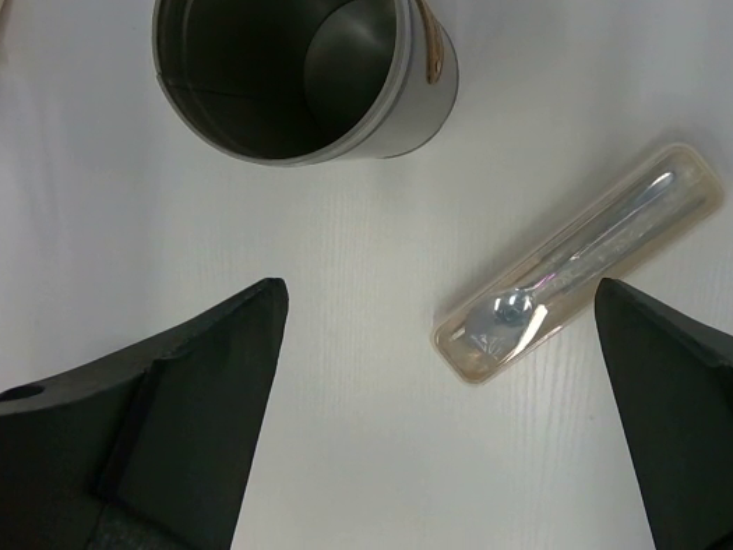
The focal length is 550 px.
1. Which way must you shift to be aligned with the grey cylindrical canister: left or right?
Left
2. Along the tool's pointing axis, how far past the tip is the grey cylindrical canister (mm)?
234 mm
